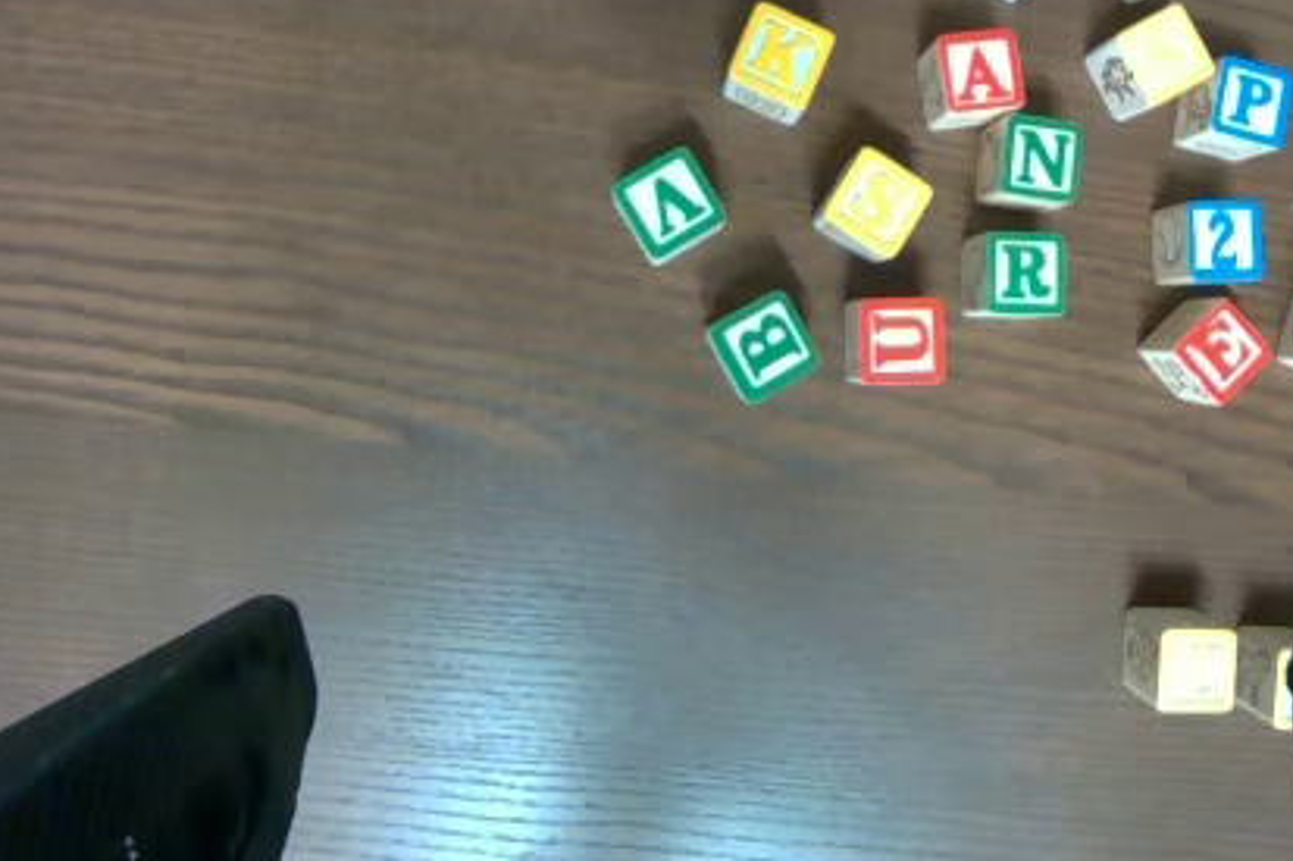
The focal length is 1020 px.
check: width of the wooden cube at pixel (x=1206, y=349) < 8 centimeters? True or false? True.
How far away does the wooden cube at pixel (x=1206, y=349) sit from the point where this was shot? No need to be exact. 15 inches.
